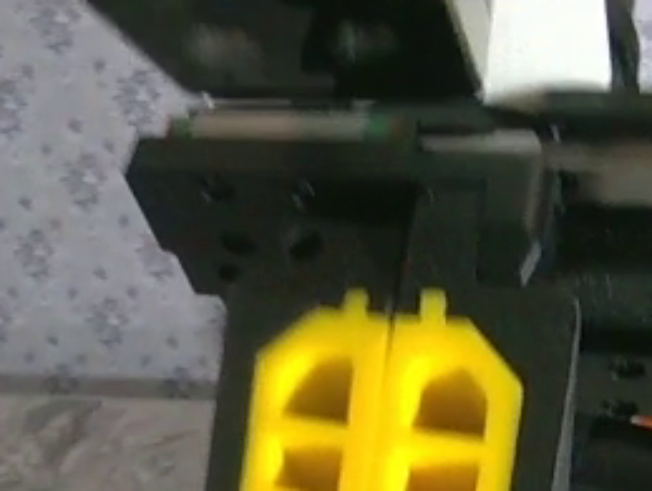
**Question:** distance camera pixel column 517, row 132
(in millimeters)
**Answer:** 162 mm

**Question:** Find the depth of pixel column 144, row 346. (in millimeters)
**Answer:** 866 mm

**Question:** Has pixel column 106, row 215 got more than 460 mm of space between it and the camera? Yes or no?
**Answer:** yes

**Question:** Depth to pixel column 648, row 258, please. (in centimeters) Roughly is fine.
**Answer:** 17 cm

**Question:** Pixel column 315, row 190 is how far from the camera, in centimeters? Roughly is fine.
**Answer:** 16 cm

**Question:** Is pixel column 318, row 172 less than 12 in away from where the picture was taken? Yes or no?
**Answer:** yes

